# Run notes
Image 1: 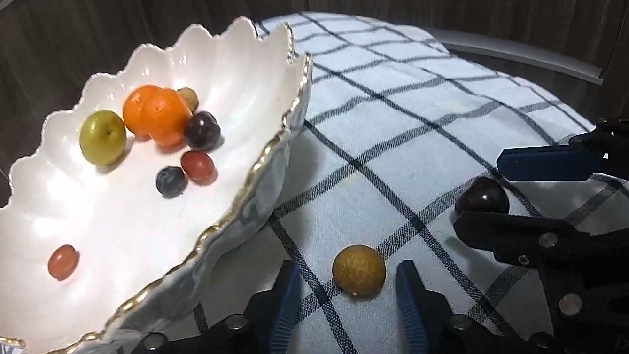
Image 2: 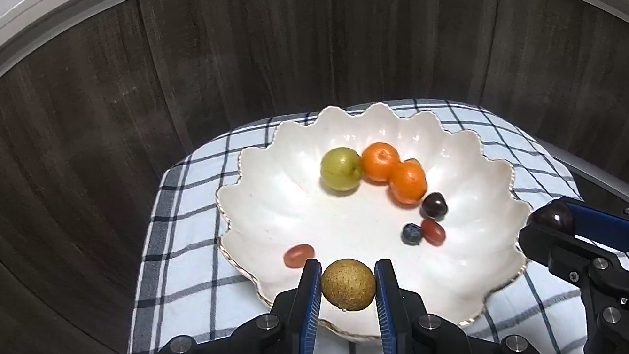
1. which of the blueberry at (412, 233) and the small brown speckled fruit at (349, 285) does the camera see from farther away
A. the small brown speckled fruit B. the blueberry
B
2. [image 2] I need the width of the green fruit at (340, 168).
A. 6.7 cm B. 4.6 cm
B
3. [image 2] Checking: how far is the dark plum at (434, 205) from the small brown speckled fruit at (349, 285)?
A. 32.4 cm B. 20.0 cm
B
